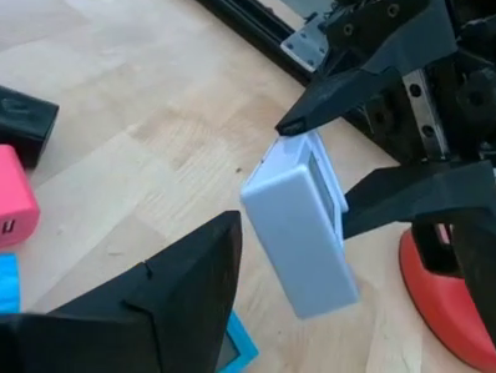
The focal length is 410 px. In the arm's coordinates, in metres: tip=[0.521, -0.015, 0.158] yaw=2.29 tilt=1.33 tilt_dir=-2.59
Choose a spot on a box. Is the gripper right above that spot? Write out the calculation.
Box: pixel (299, 230)
Spot straight below the gripper: (341, 227)
Offset right in the picture ~ -0.018 m
Offset up in the picture ~ -0.014 m
Picture right, in the arm's axes = (cos(yaw), sin(yaw)) = (cos(2.29), sin(2.29)) = (-0.659, 0.752)
Picture up, in the arm's axes = (-sin(yaw), cos(yaw)) = (-0.752, -0.659)
Move = offset right * picture right + offset up * picture up = -0.018 * (-0.659, 0.752) + (-0.014) * (-0.752, -0.659) = (0.022, -0.004) m
New position = tip + move = (0.521, -0.015) + (0.022, -0.004) = (0.543, -0.019) m
Distance to move = sqrt(0.022**2 + (-0.004)**2) = 0.022 m
Lined up (within 0.02 m)? 0.022 >= 0.02, so no
